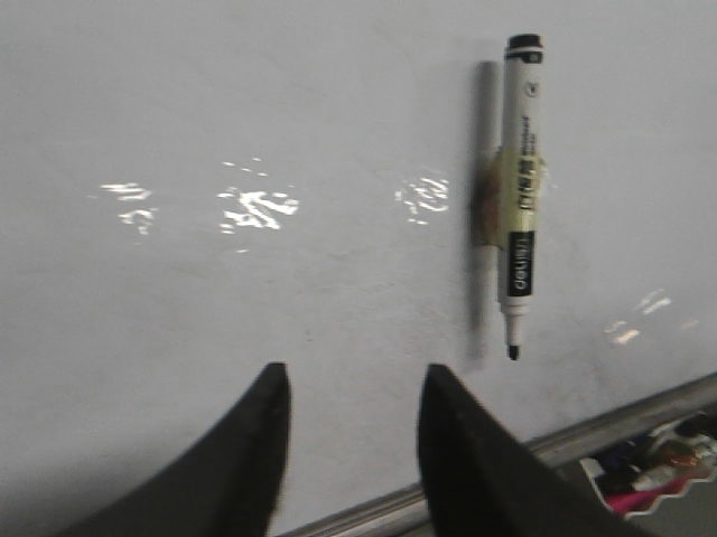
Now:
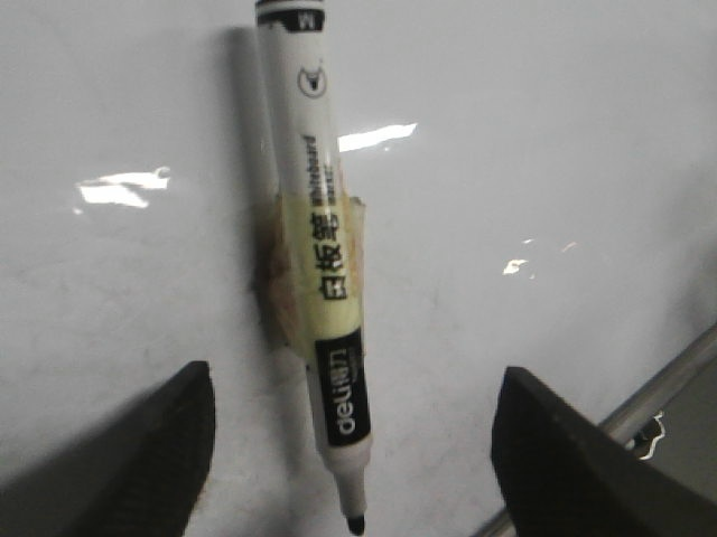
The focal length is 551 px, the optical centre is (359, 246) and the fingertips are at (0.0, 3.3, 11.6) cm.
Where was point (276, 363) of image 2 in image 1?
[475, 255]
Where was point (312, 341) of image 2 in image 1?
[507, 232]
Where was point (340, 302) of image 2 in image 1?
[528, 211]
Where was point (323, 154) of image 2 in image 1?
[531, 127]
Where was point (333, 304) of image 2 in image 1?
[524, 212]
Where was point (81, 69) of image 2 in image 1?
[413, 75]
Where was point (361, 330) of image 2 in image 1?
[535, 234]
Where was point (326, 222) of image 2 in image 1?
[527, 164]
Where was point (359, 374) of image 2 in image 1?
[532, 257]
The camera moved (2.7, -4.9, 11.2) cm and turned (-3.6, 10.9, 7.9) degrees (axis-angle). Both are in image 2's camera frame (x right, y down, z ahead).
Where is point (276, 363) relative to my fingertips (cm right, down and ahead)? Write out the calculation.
In image 1: (475, 255)
Lens distortion: small
Corrected for the turn = (475, 255) rotated by (3.6, -10.9, -7.9) degrees = (367, 212)
Disparity in y = 212 − 363 = -151 px
Pixels from centre = 212 − 246 = -34 px
Depth = (focal length × move down − pixels from centre × move ahead) / disparity = (551 × (-4.9) − (-34) × 11.2) / (-151) = (-2699.9 − (-380.8)) / (-151) = -2319.1 / (-151) = 15.4 cm
Right of the camera = (x − centre x) × depth / focal length = (276 − 359) × 15.4 / 551 = -2.3 cm
Down from the camera = (y − centre y) × depth / focal length = (363 − 246) × 15.4 / 551 = 3.3 cm
Offset = (right, down, depth) − fingertips = (-2.3, 3.3, 15.4) − (0.0, 3.3, 11.6) = (-2.3, 0.0, 3.8) cm
Between the fingers? no
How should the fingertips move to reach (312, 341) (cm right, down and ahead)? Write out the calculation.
In image 1: (507, 232)
Lens distortion: small
Corrected for the turn = (507, 232) rotated by (3.6, -10.9, -7.9) degrees = (394, 186)
Disparity in y = 186 − 341 = -155 px
Pixels from centre = 186 − 246 = -60 px
Depth = (focal length × move down − pixels from centre × move ahead) / disparity = (551 × (-4.9) − (-60) × 11.2) / (-155) = (-2699.9 − (-672)) / (-155) = -2027.9 / (-155) = 13.1 cm
Right of the camera = (x − centre x) × depth / focal length = (312 − 359) × 13.1 / 551 = -1.1 cm
Down from the camera = (y − centre y) × depth / focal length = (341 − 246) × 13.1 / 551 = 2.3 cm
Offset = (right, down, depth) − fingertips = (-1.1, 2.3, 13.1) − (0.0, 3.3, 11.6) = (-1.1, -1.0, 1.5) cm
Between the fingers? no
